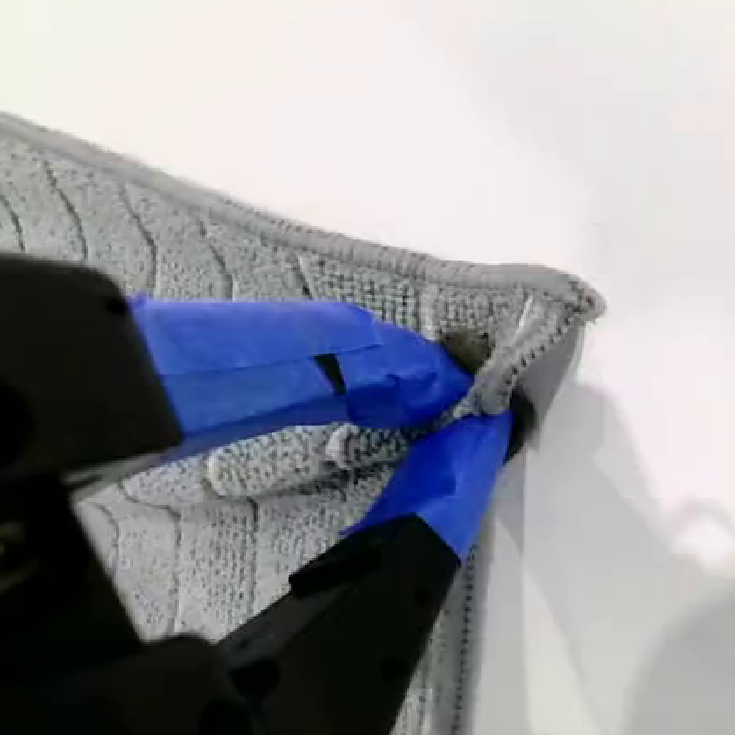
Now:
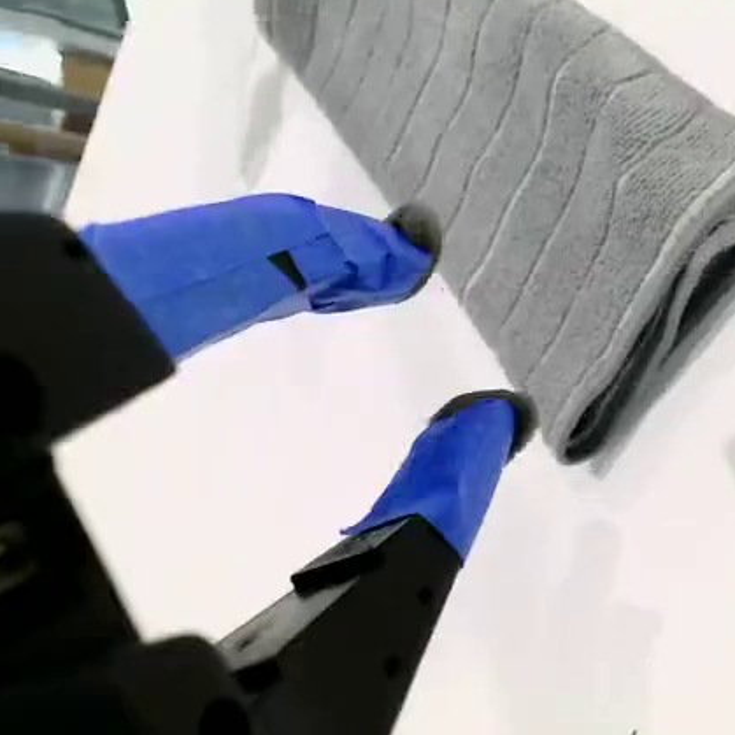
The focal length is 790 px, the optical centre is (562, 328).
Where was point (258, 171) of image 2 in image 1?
out of view
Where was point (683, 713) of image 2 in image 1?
out of view
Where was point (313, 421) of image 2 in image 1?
out of view
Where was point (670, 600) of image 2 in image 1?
out of view
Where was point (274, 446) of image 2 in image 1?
out of view
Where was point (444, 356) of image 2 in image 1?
out of view
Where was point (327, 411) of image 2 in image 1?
out of view
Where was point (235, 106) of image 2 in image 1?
out of view
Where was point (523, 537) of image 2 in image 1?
out of view
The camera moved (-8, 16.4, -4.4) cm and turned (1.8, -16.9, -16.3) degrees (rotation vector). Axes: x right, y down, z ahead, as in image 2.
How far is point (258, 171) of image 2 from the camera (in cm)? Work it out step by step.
Match in image 1: out of view, so can't triangulate
Depth ≈ 47.3 cm
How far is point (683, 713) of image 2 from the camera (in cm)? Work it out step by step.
Match in image 1: out of view, so can't triangulate
Depth ≈ 22.1 cm
